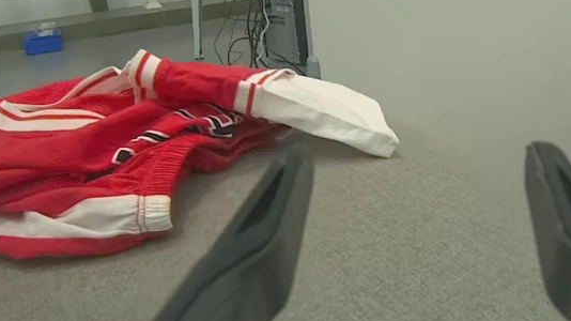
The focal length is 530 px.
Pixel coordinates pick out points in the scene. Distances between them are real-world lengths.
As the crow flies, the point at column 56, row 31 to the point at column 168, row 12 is 441 millimeters.
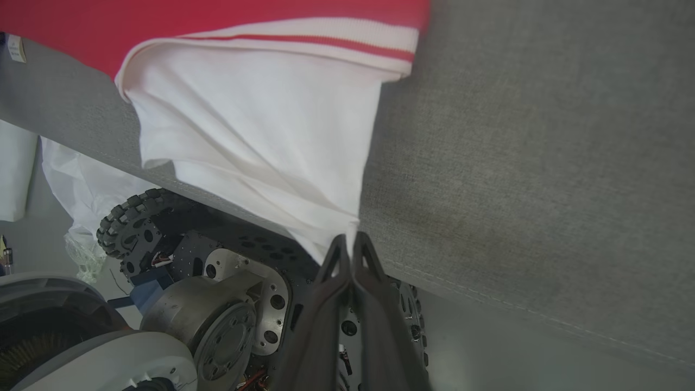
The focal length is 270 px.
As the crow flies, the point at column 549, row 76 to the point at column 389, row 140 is 72 millimeters.
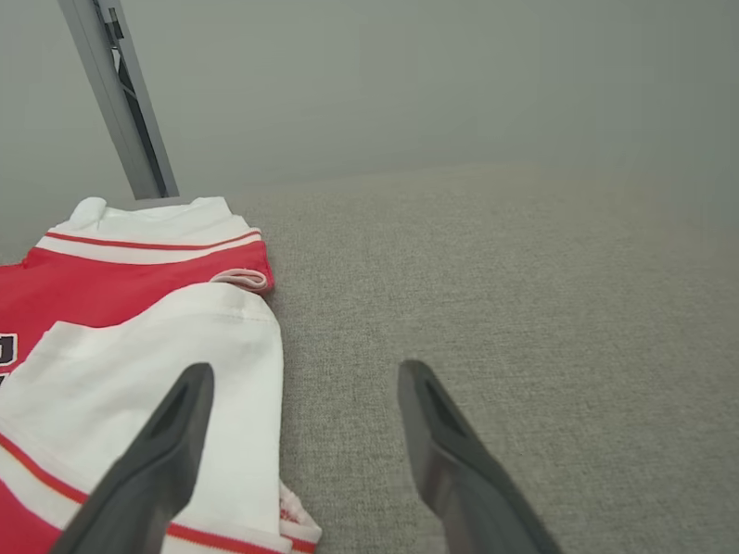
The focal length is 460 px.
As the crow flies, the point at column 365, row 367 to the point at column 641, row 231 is 206 millimeters.
